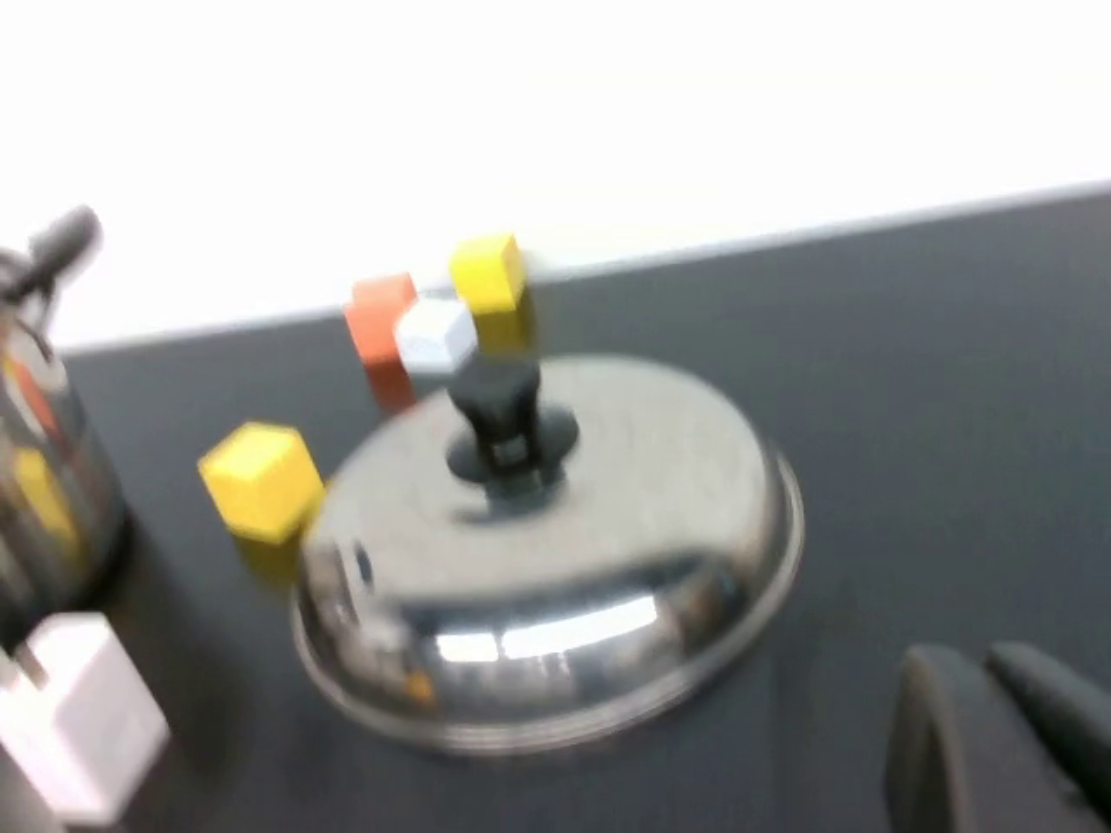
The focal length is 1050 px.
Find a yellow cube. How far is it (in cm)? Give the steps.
Pixel: (261, 476)
Edge pixels: (238, 430), (290, 534)
Apparent size = sqrt((290 - 238)^2 + (534 - 430)^2) = 116 px
Real size: about 5.7 cm
Depth = focal length * real size / apparent size = 1050 * 5.7 / 116 = 51.6 cm
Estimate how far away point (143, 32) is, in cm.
62.7
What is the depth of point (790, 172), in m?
0.63
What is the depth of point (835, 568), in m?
0.39
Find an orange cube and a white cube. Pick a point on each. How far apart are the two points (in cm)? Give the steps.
Orange cube: pixel (379, 302), depth: about 61.6 cm
White cube: pixel (434, 334), depth: about 58.9 cm
Gap in the image plane: about 4.1 cm
Depth gap = 61.6 - 58.9 = 2.7 cm
Distance = sqrt(gap in the image plane^2 + depth gap^2) = sqrt(4.1^2 + 2.7^2) = 4.9 cm
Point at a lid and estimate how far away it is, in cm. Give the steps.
Pixel: (539, 556)
Edge pixels: (303, 558), (799, 550)
Apparent size = sqrt((799 - 303)^2 + (558 - 550)^2) = 496 px
Real size: about 19.3 cm
Depth = focal length * real size / apparent size = 1050 * 19.3 / 496 = 40.9 cm
